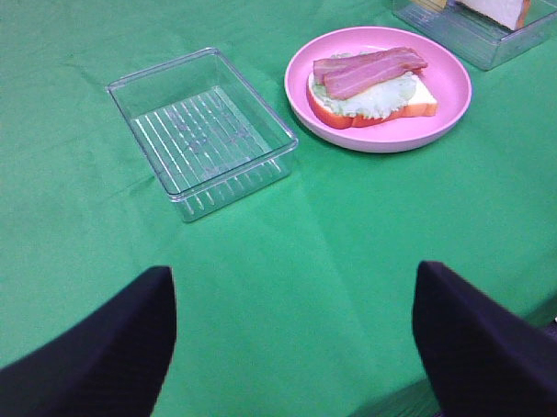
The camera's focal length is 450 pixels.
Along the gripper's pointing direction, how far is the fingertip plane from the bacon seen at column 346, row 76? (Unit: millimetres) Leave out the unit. 425
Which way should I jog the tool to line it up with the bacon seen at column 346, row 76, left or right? right
